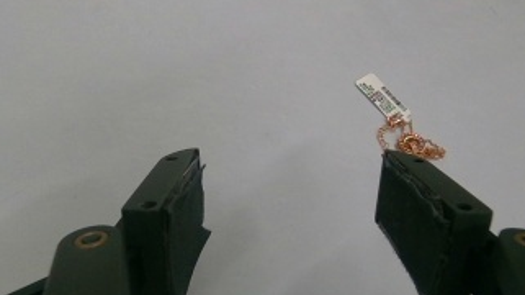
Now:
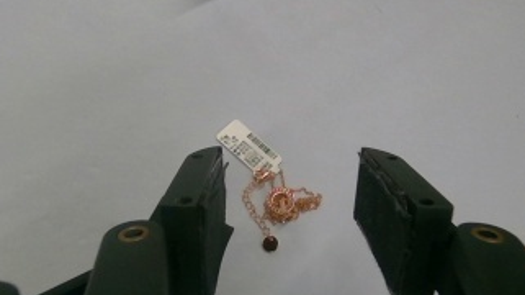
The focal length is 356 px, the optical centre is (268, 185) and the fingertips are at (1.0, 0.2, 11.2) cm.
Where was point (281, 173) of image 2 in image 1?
[410, 123]
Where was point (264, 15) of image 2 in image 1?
out of view
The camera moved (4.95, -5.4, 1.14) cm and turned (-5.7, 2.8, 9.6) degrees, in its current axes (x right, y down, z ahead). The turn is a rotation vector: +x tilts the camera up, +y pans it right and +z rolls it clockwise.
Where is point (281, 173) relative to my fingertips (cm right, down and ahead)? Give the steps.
In image 1: (410, 123)
Lens distortion: small
Without the rotation = (410, 123) rotated by (5.7, -2.8, -9.6) degrees = (378, 66)
Shift in y = 66 − 173 = -107 px
Pixels from centre = 66 − 185 = -119 px
Depth = (focal length × move down − pixels from centre × move ahead) ÷ shift = (356 × (-5.4) − (-119) × 1.14) ÷ (-107) = (-1922.4 − (-135.66)) ÷ (-107) = -1786.74 ÷ (-107) = 16.7 cm
Right of the camera = (x − centre x) × depth ÷ focal length = (281 − 268) × 16.7 ÷ 356 = 0.6 cm
Down from the camera = (y − centre y) × depth ÷ focal length = (173 − 185) × 16.7 ÷ 356 = -0.6 cm
Offset = (right, down, depth) − fingertips = (0.6, -0.6, 16.7) − (1.0, 0.2, 11.2) = (-0.4, -0.8, 5.5) cm
Is that point where the fingertips would close? no
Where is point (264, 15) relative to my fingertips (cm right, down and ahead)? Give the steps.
In image 1: out of view, so can't triangulate
Estimated depth ≈ 20.0 cm
Right of the camera = (x − centre x) × depth ÷ focal length = (264 − 268) × 20.0 ÷ 356 = -0.2 cm
Down from the camera = (y − centre y) × depth ÷ focal length = (15 − 185) × 20.0 ÷ 356 = -9.6 cm
Offset = (right, down, depth) − fingertips = (-0.2, -9.6, 20.0) − (1.0, 0.2, 11.2) = (-1.2, -9.8, 8.8) cm
Is that point where the fingertips would close? no
